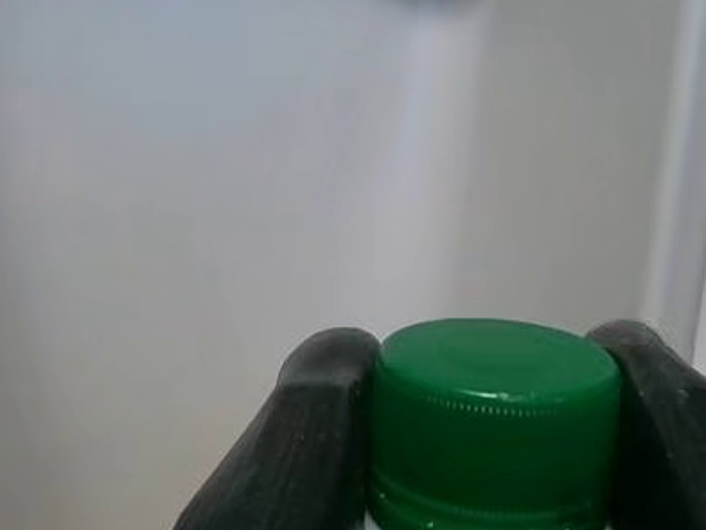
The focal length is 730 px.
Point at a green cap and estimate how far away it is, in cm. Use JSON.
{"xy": [493, 410], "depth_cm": 6.9}
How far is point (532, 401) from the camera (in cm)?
7.0
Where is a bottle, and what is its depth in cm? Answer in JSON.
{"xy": [523, 383], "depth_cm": 7.2}
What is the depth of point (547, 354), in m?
0.08
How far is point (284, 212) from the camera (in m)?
0.14
